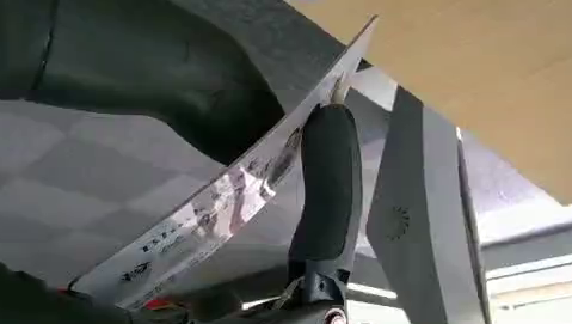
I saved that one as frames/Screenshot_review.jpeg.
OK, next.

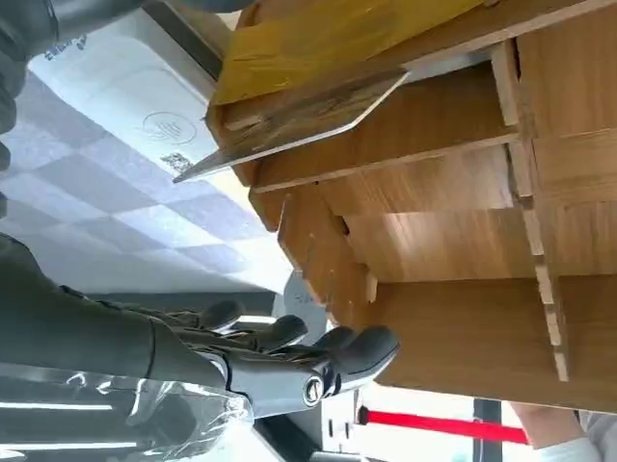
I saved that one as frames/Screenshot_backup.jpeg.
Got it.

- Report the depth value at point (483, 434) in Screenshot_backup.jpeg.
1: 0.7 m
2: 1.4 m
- 2: 1.4 m
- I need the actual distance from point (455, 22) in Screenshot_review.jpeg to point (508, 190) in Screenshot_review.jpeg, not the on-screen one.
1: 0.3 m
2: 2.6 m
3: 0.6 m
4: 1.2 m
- 2: 2.6 m
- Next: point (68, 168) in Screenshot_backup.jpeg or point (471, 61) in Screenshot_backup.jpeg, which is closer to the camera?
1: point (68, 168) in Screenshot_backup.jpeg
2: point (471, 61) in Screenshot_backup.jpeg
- 2: point (471, 61) in Screenshot_backup.jpeg
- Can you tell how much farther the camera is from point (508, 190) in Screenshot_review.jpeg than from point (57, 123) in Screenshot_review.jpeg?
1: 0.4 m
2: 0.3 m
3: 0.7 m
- 3: 0.7 m
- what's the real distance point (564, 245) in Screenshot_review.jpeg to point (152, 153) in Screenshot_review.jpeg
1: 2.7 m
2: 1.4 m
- 1: 2.7 m
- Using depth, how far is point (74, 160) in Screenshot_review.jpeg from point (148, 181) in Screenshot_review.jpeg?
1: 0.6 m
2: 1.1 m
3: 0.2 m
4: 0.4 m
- 4: 0.4 m
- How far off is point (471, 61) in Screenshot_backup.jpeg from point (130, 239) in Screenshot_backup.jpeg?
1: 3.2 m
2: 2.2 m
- 1: 3.2 m
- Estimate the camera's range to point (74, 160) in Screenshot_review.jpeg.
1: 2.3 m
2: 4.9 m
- 1: 2.3 m
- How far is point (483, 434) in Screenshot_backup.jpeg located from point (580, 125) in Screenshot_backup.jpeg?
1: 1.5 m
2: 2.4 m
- 1: 1.5 m
